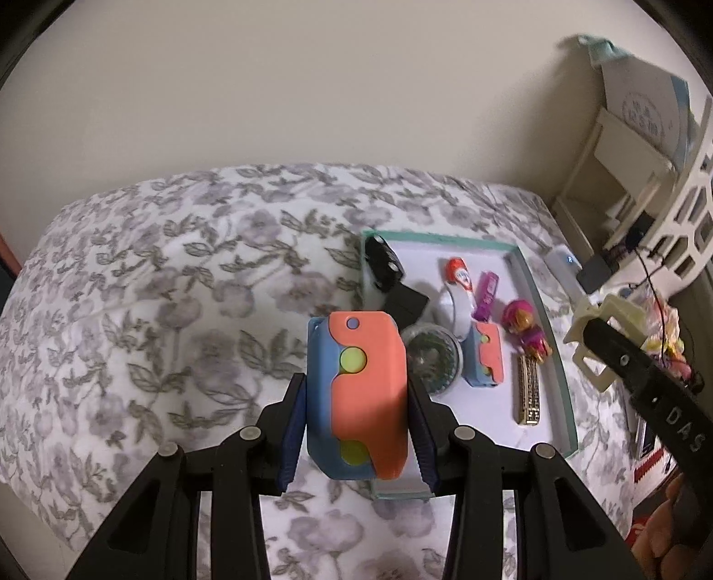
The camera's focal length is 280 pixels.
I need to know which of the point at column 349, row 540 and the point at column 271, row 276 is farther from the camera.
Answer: the point at column 271, row 276
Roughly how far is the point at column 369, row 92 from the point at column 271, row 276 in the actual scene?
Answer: roughly 14.1 inches
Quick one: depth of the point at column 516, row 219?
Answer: roughly 17.6 inches
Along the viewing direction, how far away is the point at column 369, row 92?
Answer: roughly 15.7 inches
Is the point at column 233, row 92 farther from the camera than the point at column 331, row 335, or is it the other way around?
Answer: the point at column 233, row 92
